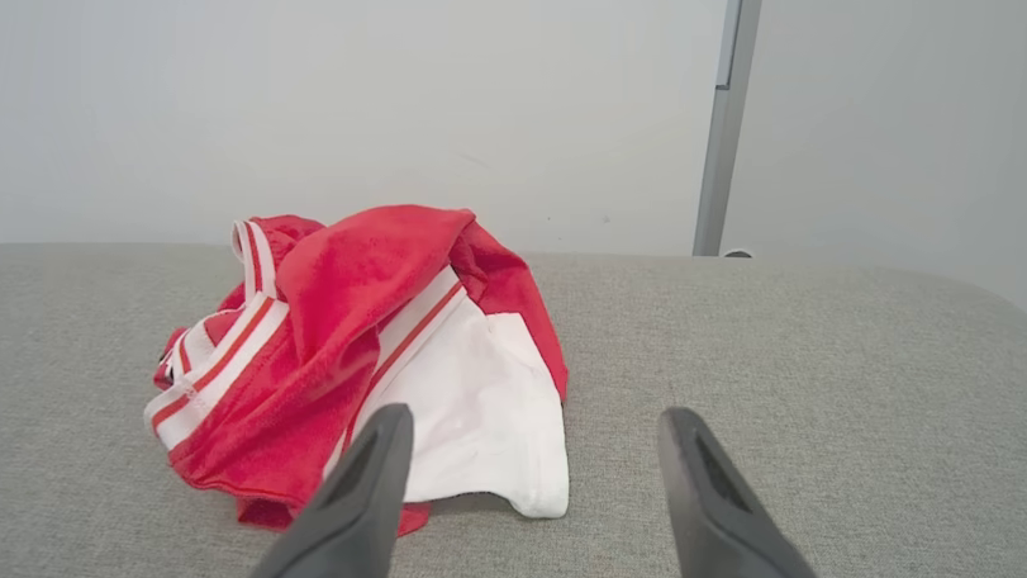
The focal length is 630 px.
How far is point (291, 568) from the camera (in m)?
0.074
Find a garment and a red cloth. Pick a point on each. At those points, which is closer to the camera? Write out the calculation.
Garment: pixel (385, 311), depth: about 26.9 cm
Red cloth: pixel (251, 425), depth: about 23.0 cm
Depths: 23.0 < 26.9
Closer to the camera: red cloth
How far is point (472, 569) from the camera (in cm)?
24.7
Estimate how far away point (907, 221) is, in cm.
70.6
